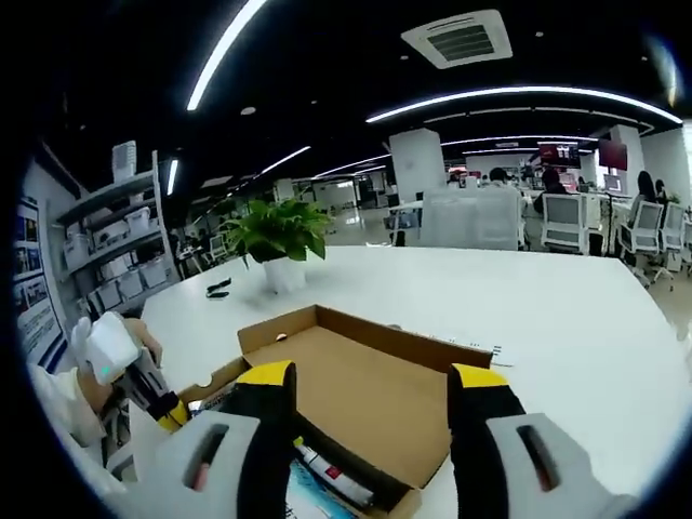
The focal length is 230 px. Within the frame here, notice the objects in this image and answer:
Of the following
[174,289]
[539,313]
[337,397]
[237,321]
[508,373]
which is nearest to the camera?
[337,397]

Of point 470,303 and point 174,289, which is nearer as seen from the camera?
point 470,303

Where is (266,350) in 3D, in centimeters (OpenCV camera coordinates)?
(-14.1, 12.7, 29.5)

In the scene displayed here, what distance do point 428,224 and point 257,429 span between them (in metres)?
1.018

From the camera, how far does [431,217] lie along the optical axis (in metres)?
0.976

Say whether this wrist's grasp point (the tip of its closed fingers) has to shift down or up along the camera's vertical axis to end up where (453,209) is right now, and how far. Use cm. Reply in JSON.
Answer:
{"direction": "up", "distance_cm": 29.2}

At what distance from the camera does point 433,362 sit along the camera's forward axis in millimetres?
241

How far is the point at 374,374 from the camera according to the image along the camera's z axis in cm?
24.0

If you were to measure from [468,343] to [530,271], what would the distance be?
0.414m

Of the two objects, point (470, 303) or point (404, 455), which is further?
point (470, 303)

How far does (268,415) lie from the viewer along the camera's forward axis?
0.062 metres

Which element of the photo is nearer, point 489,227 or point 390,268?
point 390,268

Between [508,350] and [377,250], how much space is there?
0.655m

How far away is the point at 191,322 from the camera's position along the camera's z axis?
478mm

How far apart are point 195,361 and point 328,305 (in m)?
0.344

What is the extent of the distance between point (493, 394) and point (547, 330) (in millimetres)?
419

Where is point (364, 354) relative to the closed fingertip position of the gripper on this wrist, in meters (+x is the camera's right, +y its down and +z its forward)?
(-0.008, 0.062, 0.151)

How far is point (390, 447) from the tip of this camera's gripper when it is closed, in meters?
0.101

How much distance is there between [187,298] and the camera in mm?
618

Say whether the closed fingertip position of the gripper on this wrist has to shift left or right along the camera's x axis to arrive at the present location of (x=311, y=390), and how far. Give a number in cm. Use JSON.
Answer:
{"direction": "left", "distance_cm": 6.7}

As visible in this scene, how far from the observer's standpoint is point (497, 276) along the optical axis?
0.577m

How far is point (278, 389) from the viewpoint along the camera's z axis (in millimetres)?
79

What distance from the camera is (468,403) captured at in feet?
0.215

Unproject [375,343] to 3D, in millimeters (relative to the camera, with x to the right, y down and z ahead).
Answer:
(17, 106, 290)

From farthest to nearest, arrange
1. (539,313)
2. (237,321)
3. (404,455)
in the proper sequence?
(237,321)
(539,313)
(404,455)

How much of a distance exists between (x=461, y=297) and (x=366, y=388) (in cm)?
36.9

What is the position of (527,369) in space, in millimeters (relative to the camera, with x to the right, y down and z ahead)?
(264, 169, 265)
